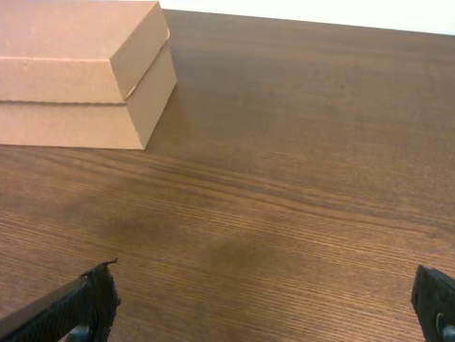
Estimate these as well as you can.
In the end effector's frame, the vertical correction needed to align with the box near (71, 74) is 4 cm up.
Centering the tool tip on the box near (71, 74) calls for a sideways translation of 17 cm to the left.
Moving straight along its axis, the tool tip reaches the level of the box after 20 cm.
